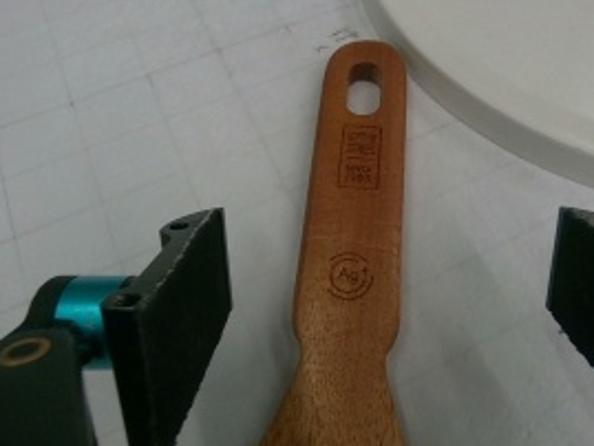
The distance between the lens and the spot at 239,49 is 0.159 m.
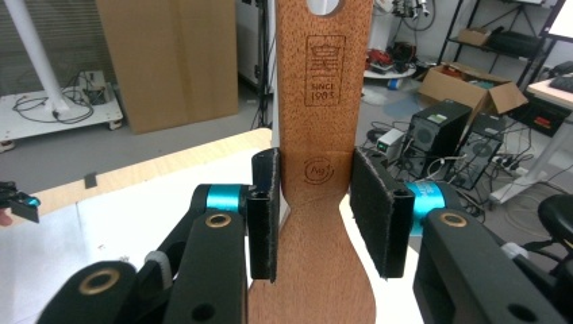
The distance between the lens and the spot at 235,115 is 2.165 m.
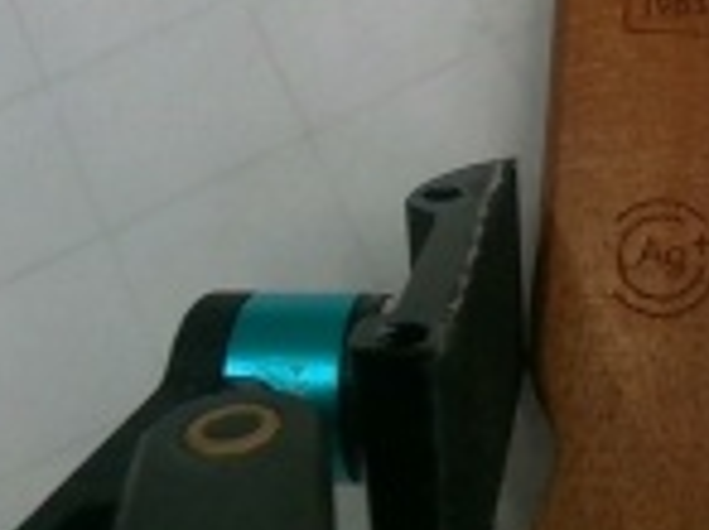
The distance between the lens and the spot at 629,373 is 0.096 m.
